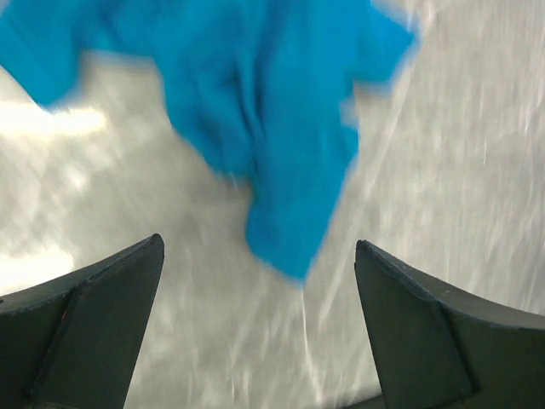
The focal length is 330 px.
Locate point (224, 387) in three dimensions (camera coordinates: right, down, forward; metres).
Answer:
(-0.045, 0.173, 0.317)

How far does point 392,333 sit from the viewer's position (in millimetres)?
102

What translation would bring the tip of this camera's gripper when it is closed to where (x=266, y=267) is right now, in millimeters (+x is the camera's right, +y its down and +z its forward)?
(2, 40, 167)

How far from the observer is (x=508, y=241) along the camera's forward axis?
0.46m

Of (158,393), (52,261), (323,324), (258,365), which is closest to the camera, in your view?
(52,261)

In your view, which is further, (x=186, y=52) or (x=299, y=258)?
(x=299, y=258)

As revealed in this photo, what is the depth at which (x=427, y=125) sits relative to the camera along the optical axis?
1.217ft

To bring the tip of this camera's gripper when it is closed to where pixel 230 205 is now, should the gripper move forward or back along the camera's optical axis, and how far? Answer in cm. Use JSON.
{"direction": "forward", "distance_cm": 14.4}

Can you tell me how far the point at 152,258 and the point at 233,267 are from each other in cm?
17.0

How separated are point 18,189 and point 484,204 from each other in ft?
1.62

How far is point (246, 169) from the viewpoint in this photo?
0.29m

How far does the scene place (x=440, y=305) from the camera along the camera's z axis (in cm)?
7.7

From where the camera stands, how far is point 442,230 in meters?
0.41

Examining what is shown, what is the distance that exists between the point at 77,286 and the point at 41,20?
216 millimetres

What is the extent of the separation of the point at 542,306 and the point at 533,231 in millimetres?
134

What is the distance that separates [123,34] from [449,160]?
14.17 inches

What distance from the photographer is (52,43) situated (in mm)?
221

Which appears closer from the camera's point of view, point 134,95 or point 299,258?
point 134,95

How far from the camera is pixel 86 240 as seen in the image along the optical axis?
0.828 ft

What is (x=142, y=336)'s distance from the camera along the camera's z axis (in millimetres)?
128

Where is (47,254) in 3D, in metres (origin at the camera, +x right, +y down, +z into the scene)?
(-0.165, 0.035, 0.243)

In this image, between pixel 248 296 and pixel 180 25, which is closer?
pixel 180 25

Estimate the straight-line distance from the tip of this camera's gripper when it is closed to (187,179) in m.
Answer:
0.15

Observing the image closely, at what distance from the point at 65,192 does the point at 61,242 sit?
0.122ft

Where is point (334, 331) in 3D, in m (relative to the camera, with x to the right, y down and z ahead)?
(0.068, 0.136, 0.360)

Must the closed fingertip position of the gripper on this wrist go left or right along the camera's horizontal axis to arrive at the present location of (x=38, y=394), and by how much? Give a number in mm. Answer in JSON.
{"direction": "left", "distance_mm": 46}

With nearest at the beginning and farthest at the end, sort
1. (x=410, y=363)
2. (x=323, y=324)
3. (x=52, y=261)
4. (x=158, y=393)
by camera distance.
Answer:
(x=410, y=363) → (x=52, y=261) → (x=158, y=393) → (x=323, y=324)
